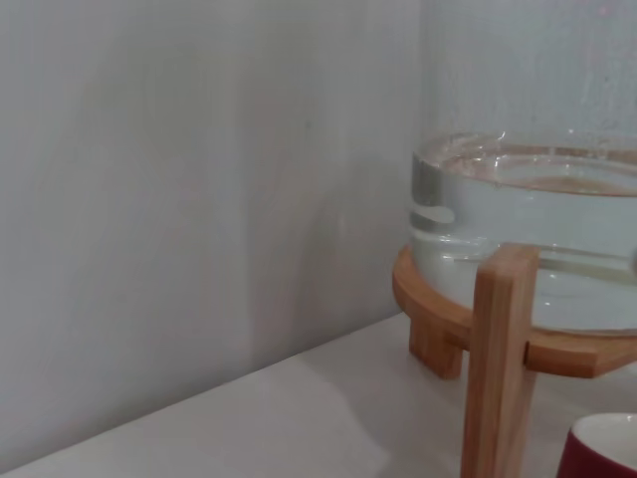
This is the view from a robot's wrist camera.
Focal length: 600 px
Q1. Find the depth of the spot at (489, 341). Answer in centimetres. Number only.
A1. 22.8

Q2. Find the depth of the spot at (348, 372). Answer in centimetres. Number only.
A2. 41.1

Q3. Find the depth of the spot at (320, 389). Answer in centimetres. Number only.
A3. 39.2

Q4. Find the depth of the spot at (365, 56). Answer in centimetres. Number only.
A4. 40.1

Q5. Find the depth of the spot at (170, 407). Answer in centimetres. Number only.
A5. 37.6

